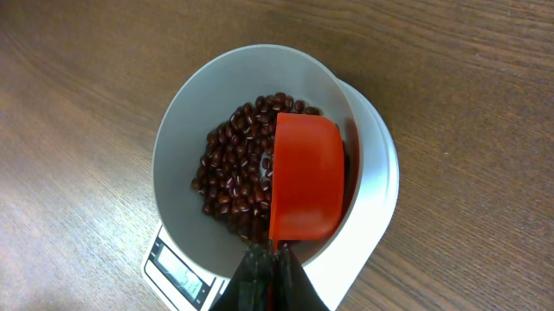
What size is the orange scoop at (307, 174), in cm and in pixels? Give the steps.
Physical size ≈ 5.0 cm
Edges: (304, 238), (311, 116)
Apparent size = √((311 − 304)² + (238 − 116)²) = 122 px
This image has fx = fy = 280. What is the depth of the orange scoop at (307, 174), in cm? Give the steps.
Depth = focal length × physical size ÷ apparent size = 280 × 5.0 ÷ 122 = 11.5 cm
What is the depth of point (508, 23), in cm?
17.8
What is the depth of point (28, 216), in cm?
35.9
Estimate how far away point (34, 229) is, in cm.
35.0
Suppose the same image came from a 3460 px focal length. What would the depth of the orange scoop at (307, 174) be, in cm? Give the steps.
Depth = focal length × physical size ÷ apparent size = 3460 × 5.0 ÷ 122 = 141.8 cm
